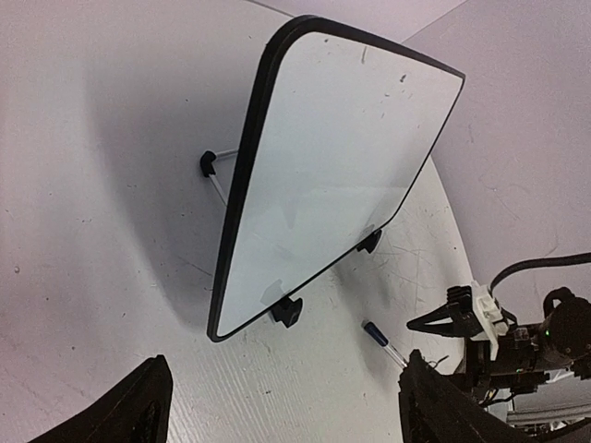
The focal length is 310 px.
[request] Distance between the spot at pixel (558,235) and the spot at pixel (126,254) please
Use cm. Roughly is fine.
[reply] 77
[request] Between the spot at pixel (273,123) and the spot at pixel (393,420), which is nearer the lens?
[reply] spot at pixel (273,123)
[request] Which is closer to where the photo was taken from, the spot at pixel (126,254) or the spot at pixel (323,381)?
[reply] spot at pixel (126,254)
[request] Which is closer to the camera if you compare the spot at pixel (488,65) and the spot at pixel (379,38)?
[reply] spot at pixel (379,38)
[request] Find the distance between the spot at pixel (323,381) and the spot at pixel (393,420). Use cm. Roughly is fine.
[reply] 15
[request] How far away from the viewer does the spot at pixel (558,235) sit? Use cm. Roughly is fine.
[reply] 51
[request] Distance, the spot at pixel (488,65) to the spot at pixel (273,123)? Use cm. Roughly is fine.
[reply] 73
